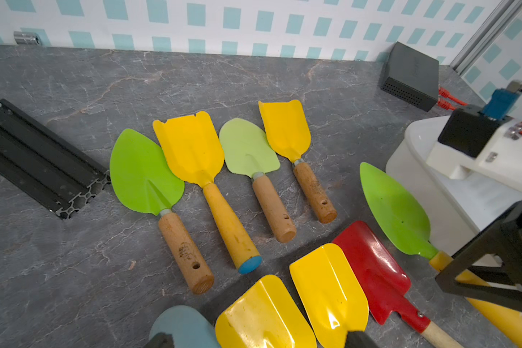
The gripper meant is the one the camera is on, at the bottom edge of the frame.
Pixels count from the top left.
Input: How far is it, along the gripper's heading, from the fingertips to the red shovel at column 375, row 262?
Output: I'd say 0.158 meters.
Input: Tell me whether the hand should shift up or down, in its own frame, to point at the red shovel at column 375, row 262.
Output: Shift down.
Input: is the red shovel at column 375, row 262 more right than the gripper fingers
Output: yes
